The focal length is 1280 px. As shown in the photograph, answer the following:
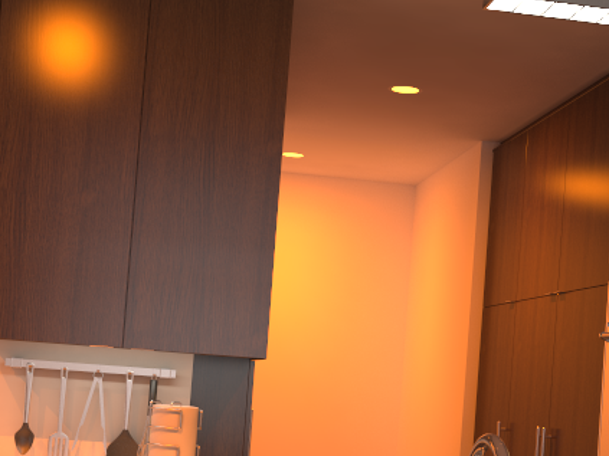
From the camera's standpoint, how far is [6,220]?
155 inches

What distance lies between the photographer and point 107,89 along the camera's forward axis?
13.2 ft

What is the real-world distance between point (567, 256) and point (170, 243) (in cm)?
185

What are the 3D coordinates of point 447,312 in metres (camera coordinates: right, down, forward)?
(0.77, 0.46, 6.86)

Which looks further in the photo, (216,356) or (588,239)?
(588,239)

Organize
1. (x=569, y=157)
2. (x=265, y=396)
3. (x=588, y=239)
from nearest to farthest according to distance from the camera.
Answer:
(x=588, y=239) → (x=569, y=157) → (x=265, y=396)

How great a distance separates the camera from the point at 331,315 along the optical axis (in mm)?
7893

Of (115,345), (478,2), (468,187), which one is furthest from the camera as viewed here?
(468,187)

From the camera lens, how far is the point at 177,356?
4255 millimetres

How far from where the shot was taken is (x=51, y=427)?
4179 millimetres

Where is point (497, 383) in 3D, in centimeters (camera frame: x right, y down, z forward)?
(91, 73, 595)

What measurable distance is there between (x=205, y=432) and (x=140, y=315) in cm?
62

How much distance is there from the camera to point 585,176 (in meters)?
4.99

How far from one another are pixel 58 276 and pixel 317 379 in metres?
4.07

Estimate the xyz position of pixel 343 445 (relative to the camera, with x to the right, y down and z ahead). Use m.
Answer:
(0.24, 1.34, 7.82)

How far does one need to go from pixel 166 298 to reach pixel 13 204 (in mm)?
535

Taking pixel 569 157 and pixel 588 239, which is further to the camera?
pixel 569 157

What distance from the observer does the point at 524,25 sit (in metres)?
4.43

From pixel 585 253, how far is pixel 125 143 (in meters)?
1.89

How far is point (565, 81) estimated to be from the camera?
514 cm

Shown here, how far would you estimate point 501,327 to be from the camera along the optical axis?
19.6ft

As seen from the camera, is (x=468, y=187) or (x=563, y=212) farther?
(x=468, y=187)

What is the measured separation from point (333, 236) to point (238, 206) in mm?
3942
